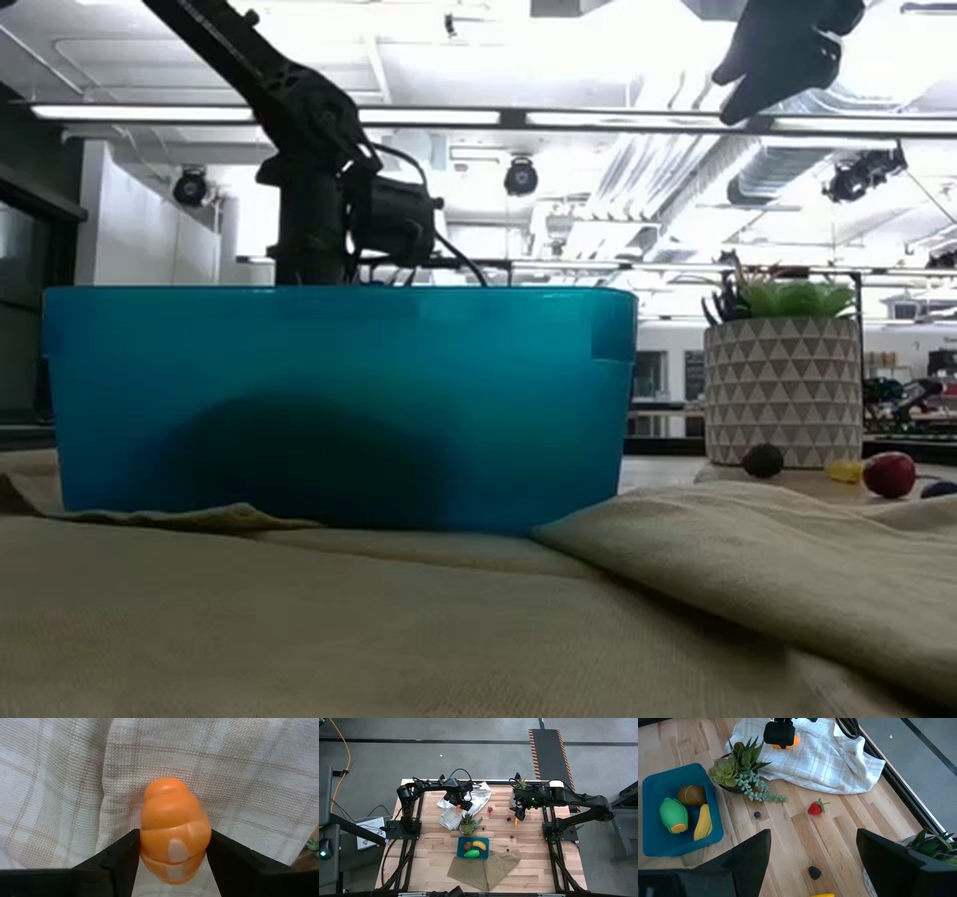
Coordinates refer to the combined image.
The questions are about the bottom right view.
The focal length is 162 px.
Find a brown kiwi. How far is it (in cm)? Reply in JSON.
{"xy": [692, 794], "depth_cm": 35.7}
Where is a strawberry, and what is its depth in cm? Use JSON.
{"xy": [815, 807], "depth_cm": 37.4}
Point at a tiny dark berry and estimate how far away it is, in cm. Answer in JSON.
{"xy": [756, 815], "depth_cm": 38.4}
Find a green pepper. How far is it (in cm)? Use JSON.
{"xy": [674, 815], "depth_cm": 34.3}
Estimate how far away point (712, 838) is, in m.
0.327
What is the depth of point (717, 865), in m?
0.060
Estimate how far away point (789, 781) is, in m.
0.427
